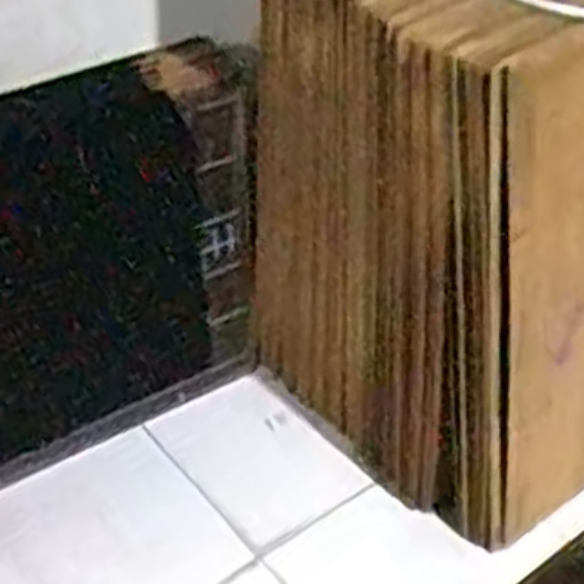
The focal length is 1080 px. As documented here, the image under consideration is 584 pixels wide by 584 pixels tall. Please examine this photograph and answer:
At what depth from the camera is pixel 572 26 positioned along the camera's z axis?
4.480ft

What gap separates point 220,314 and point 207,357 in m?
0.084

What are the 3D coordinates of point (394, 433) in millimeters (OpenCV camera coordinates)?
(167, 229, 1750)

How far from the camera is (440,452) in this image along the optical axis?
170.1 centimetres

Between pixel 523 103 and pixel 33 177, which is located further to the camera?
pixel 33 177

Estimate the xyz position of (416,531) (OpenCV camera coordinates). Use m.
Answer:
(0.202, 0.387, 1.747)

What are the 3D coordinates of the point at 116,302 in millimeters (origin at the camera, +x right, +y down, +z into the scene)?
(-287, 17, 1793)

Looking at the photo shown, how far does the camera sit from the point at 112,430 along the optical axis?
1.860m

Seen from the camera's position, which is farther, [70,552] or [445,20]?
[70,552]

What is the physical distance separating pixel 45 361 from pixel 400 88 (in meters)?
0.772

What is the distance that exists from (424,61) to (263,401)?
0.781 m

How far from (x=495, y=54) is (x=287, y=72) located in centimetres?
32.7

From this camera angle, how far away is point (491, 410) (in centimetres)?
161.1

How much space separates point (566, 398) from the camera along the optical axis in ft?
5.417

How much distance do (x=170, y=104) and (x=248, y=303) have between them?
0.392 m

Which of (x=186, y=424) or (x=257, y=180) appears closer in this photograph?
(x=257, y=180)

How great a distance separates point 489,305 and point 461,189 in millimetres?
182

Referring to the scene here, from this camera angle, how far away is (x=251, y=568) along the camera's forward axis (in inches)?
64.60

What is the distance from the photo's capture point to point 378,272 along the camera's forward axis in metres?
1.622

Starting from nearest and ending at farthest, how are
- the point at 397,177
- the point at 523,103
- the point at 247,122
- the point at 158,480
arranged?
the point at 523,103, the point at 397,177, the point at 247,122, the point at 158,480

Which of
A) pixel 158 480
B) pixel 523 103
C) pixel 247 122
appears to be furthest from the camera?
pixel 158 480

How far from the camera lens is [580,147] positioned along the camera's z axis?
1440 mm

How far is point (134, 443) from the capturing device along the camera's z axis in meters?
1.847
